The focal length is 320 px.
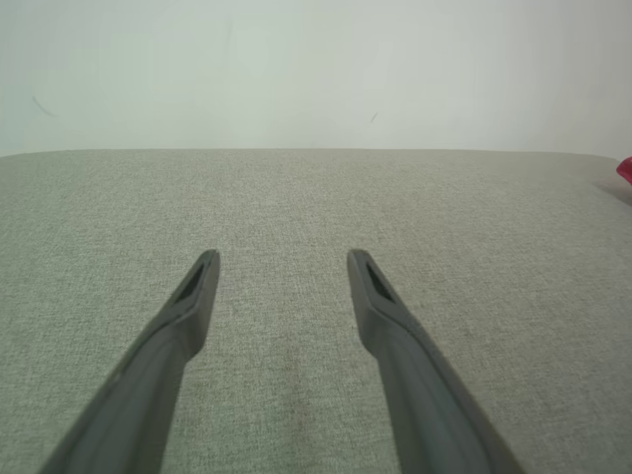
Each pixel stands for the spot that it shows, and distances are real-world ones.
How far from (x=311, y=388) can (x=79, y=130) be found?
542 mm

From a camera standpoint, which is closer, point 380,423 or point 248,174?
point 380,423

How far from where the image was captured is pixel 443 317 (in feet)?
0.663

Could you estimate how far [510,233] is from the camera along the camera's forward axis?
0.939 feet

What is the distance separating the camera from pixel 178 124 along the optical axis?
1.636ft

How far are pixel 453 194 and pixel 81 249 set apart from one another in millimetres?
328

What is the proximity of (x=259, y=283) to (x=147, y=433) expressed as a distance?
0.472 ft

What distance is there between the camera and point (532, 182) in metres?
0.394

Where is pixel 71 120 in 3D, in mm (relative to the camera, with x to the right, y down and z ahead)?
(-378, -184, 454)

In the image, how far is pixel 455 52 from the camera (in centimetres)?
55.6

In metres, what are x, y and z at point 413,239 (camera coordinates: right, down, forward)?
(0.075, 0.003, 0.258)

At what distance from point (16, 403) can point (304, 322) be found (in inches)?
5.84

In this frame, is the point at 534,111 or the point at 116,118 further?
the point at 534,111

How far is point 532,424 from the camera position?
0.162 m

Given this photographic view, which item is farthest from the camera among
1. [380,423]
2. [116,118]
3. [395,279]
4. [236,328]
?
[116,118]

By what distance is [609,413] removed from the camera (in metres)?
0.171

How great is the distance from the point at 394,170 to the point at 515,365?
239 mm

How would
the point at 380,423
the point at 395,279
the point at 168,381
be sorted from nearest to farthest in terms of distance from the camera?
1. the point at 168,381
2. the point at 380,423
3. the point at 395,279

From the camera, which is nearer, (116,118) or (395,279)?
(395,279)

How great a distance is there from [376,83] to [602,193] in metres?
0.346

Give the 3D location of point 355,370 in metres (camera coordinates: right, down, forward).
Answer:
(0.020, 0.071, 0.167)

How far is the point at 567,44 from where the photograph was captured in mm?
592

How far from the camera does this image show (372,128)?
595 millimetres
